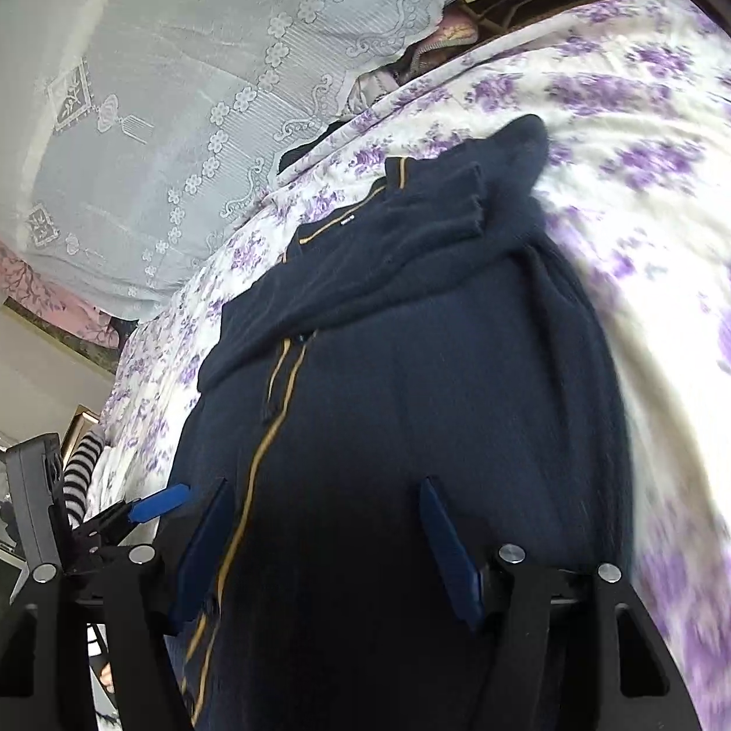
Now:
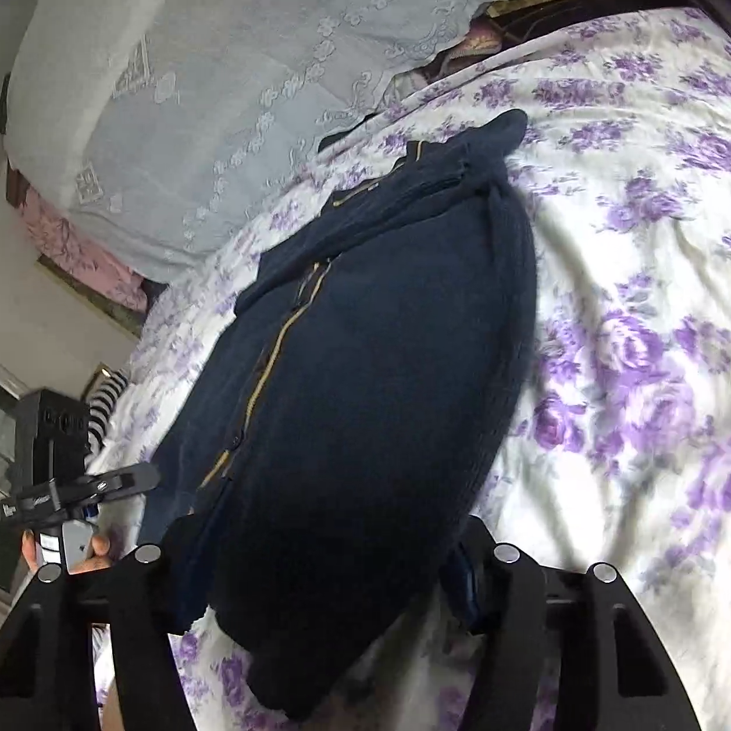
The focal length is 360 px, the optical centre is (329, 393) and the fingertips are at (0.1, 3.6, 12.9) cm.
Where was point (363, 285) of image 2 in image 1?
[361, 392]
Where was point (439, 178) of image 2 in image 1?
[448, 227]
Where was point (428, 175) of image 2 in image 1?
[428, 218]
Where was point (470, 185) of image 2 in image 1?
[497, 242]
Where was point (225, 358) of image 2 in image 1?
[196, 458]
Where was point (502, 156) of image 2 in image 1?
[528, 190]
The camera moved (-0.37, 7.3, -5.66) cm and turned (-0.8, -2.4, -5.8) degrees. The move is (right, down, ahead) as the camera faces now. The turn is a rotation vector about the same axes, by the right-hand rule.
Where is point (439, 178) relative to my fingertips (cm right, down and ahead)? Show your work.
In image 1: (448, 227)
Lens distortion: too large to triangulate
Depth by eye ≈ 21.9 cm
Right of the camera ≈ 8.1 cm
Down from the camera ≈ -15.7 cm
From the fingertips = (right, down, depth) - fingertips = (8.1, -15.7, 21.9) - (0.1, 3.6, 12.9) = (8.0, -19.3, 9.0) cm
Between the fingers? no
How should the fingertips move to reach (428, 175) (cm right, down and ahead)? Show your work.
In image 1: (428, 218)
Lens distortion: too large to triangulate
Depth by eye ≈ 23.4 cm
Right of the camera ≈ 7.7 cm
Down from the camera ≈ -16.8 cm
From the fingertips = (right, down, depth) - fingertips = (7.7, -16.8, 23.4) - (0.1, 3.6, 12.9) = (7.6, -20.4, 10.5) cm
Between the fingers? no
